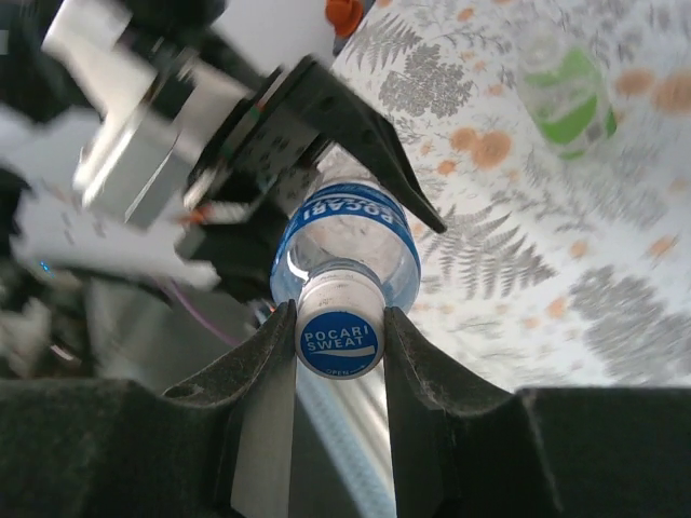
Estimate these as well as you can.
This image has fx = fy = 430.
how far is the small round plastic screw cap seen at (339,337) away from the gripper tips 4.1 centimetres
